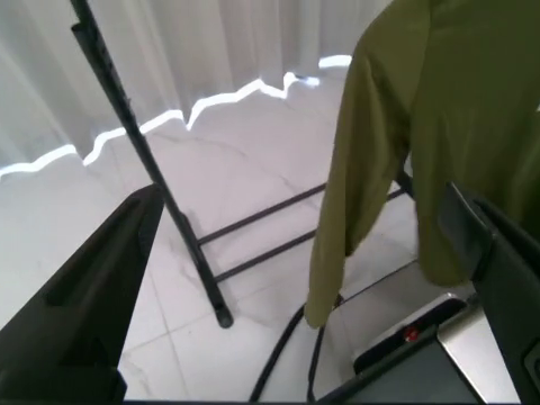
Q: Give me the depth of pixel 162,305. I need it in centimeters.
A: 103.6 centimeters
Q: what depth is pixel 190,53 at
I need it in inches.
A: 53.4 inches
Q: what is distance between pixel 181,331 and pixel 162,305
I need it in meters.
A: 0.098 meters
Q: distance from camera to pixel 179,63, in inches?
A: 52.9 inches
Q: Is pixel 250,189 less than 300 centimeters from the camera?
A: yep
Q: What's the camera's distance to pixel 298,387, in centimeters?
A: 90.1 centimeters
